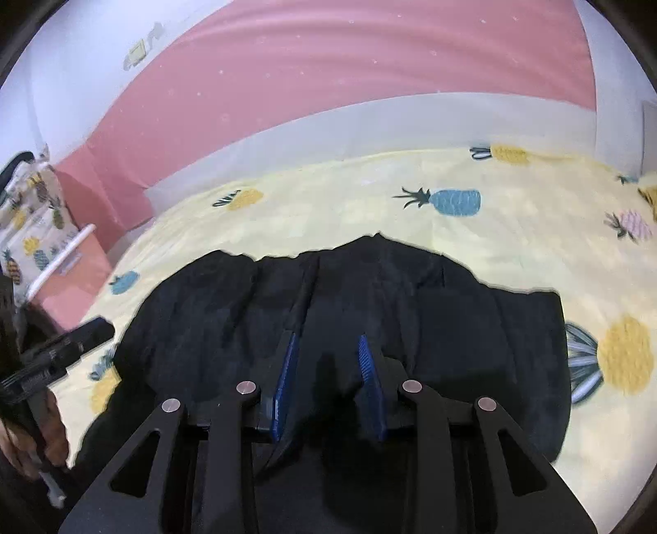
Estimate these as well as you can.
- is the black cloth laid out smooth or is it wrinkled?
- wrinkled and loosely spread
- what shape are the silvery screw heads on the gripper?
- they're round.
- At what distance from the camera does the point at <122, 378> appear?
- 7.2 inches.
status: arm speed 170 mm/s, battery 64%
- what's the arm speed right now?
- 170 mm/s
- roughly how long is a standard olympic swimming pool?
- an olympic pool is 50 metres long.
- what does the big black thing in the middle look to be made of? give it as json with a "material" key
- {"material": "fabric"}
